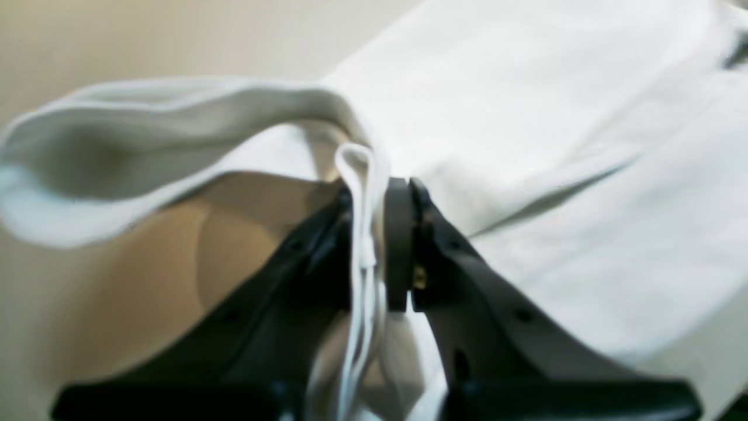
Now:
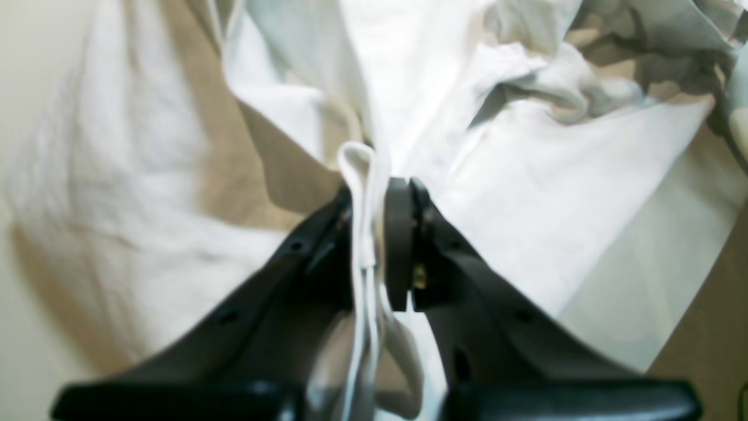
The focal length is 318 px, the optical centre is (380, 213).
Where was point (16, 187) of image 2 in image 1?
[305, 75]
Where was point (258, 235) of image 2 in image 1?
[499, 132]
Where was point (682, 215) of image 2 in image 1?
out of view
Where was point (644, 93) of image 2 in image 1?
out of view
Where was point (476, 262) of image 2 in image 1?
on the gripper
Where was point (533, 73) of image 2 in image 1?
out of view
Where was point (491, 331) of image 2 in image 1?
on the gripper
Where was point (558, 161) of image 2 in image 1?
out of view
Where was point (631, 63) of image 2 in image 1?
out of view
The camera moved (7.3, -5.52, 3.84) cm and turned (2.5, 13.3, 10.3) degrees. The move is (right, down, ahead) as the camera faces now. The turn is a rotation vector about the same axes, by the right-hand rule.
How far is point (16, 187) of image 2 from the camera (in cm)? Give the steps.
Match in image 1: (305, 75)
Lens distortion: too large to triangulate
Depth by eye ≈ 15.7 cm
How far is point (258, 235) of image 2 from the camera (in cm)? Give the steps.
Match in image 1: (499, 132)
Lens distortion: small
With the camera's turn undone = (499, 132) rotated by (-2.5, -13.3, -10.3) degrees = (406, 138)
Shift in x = 406 − 258 = 148 px
Pixels from centre = 406 − 380 = 26 px
Depth = (focal length × move right − pixels from centre × move ahead) / shift = (318 × 7.3 − 26 × 3.84) / 148 = (2321.4 − 99.84) / 148 = 2221.56 / 148 = 15.0 cm
